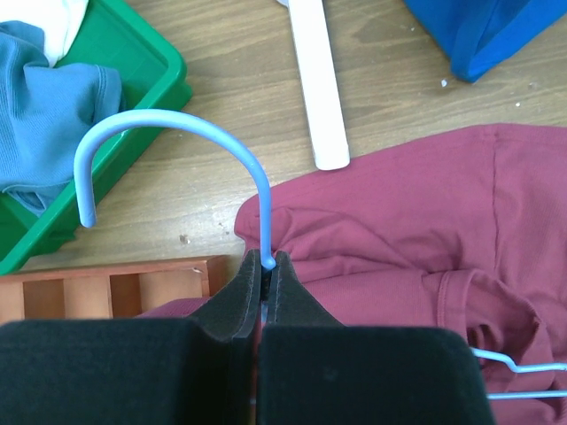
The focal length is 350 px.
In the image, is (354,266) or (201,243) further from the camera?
(201,243)

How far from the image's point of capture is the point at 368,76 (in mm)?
316

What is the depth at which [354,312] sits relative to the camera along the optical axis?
277 millimetres

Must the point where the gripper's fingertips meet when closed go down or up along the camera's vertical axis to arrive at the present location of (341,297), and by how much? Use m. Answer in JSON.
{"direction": "down", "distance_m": 0.046}

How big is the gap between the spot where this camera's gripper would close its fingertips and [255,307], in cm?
6.3

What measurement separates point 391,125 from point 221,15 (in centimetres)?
19.6

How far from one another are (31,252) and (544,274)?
44.0cm

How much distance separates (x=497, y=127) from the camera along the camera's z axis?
29.9 centimetres

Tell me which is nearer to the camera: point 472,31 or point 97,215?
point 472,31

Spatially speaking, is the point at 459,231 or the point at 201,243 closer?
the point at 459,231

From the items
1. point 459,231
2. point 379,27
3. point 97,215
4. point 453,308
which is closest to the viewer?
point 453,308

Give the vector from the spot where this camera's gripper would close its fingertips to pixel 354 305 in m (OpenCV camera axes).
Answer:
(0.062, 0.053, 0.129)

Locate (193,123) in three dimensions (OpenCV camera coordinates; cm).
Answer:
(-2.5, -2.6, 9.5)

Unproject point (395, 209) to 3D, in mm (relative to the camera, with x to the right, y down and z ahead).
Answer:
(97, -6, 307)

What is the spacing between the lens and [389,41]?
31.5 centimetres

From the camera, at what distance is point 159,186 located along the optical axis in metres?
0.34

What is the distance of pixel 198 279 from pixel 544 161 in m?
0.32

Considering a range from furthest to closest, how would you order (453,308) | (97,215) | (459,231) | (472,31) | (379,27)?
(97,215)
(379,27)
(459,231)
(453,308)
(472,31)

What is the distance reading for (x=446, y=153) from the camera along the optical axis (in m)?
0.30

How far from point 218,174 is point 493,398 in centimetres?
29.4

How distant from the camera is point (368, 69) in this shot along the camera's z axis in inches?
12.47

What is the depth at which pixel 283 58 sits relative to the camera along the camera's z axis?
32.7 centimetres

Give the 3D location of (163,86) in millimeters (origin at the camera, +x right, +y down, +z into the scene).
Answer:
(-98, -104, 275)

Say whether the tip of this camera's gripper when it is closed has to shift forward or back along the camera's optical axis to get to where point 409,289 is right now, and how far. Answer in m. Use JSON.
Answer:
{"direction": "forward", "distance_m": 0.136}

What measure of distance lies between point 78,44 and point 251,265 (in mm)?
359

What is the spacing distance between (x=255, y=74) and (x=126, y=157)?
5.66 inches

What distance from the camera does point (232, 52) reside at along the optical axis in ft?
1.09
